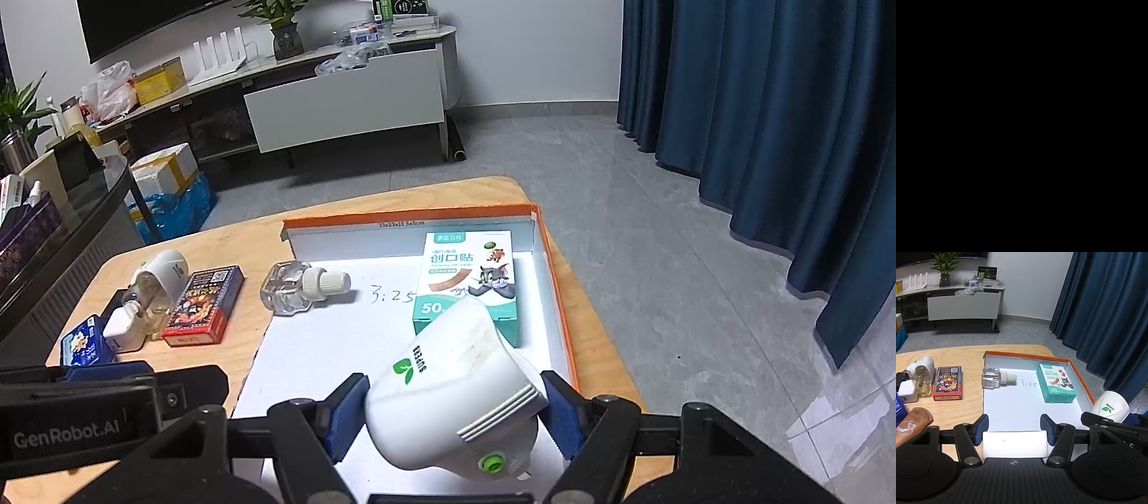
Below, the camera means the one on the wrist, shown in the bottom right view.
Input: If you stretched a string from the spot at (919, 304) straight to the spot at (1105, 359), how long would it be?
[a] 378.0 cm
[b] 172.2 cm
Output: [b]
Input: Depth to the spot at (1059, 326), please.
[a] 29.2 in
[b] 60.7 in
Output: [b]
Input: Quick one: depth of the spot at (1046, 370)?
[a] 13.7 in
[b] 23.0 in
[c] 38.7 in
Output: [a]
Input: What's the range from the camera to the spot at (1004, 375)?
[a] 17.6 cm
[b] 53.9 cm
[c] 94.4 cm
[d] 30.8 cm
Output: [d]
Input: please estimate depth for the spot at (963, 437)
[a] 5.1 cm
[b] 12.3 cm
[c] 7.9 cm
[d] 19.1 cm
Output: [c]
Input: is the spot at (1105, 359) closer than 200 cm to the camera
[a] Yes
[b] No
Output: [a]
